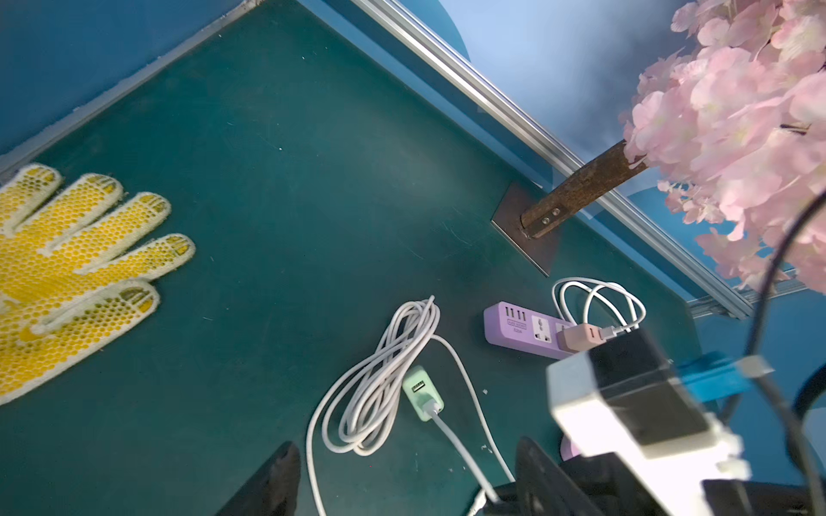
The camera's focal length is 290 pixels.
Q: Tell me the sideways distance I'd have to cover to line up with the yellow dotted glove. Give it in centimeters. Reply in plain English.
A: In the left-right direction, the yellow dotted glove is displaced from the claw by 24.1 cm left.
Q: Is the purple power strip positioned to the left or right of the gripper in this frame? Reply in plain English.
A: Relative to the gripper, the purple power strip is on the right.
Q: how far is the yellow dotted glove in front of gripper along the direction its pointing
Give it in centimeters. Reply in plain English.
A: In the gripper's forward direction, the gap from the tips to the yellow dotted glove measures 12.1 cm.
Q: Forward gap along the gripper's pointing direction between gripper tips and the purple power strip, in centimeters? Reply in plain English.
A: The gripper's remaining advance to be level with the purple power strip is 25.2 cm.
